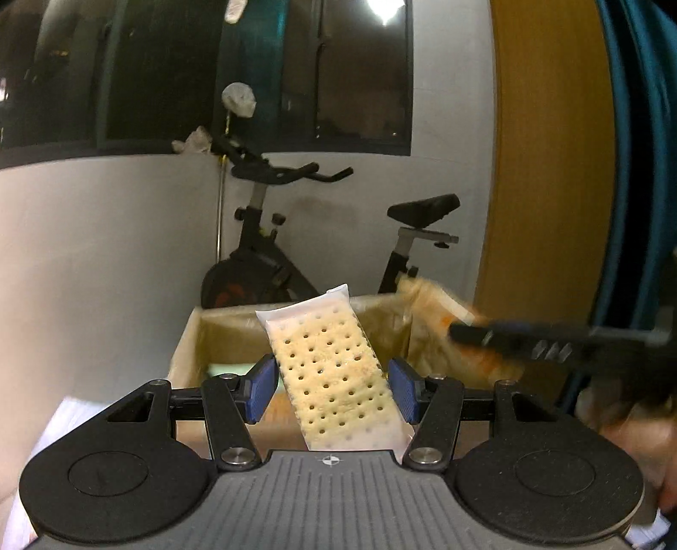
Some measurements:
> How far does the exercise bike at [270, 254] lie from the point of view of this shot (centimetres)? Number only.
120.3
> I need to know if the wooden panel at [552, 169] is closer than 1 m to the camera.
yep
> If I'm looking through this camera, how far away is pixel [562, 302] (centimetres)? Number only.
60.1
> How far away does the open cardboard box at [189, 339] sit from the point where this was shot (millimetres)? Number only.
281
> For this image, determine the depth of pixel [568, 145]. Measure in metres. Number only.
0.508
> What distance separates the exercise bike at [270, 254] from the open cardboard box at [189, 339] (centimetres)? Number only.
94.0
